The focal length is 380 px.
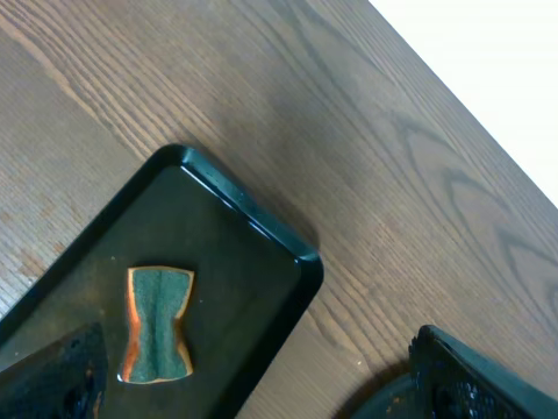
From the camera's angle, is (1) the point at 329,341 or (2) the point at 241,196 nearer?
(2) the point at 241,196

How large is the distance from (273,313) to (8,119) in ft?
0.97

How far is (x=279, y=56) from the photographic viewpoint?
423 mm

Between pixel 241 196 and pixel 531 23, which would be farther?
pixel 531 23

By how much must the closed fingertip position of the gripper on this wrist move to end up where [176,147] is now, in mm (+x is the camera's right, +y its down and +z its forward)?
(-84, -88, 230)

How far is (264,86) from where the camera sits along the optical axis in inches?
16.12

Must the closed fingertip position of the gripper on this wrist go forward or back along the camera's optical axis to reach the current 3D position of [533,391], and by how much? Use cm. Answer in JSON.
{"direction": "back", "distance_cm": 2.9}

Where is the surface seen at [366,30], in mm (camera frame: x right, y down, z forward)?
(108, -221, 471)

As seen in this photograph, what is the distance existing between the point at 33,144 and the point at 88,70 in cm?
8.8

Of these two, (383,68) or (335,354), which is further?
(383,68)

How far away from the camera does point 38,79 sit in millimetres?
331

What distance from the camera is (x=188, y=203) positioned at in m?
0.35

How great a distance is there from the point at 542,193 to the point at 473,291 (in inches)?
7.29

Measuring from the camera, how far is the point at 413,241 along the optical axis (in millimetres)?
439

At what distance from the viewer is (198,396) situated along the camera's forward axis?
0.33 metres

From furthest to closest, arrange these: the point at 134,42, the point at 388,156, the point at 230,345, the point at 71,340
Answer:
the point at 388,156
the point at 134,42
the point at 230,345
the point at 71,340

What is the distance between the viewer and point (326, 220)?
15.99 inches

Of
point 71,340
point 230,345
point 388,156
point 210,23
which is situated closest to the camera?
point 71,340

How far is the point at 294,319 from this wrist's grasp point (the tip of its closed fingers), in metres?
0.26

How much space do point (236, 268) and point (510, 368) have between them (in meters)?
0.35

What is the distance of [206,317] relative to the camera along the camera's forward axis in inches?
13.50

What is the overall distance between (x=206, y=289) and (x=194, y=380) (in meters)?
0.08

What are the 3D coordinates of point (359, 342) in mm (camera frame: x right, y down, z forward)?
(83, 138, 394)

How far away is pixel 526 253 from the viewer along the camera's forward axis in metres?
0.49

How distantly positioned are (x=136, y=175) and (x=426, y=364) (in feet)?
0.91

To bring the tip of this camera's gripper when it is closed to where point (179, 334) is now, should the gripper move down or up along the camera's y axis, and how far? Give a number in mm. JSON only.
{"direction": "down", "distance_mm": 70}

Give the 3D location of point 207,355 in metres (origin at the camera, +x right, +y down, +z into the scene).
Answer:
(-0.065, 0.132, 0.337)
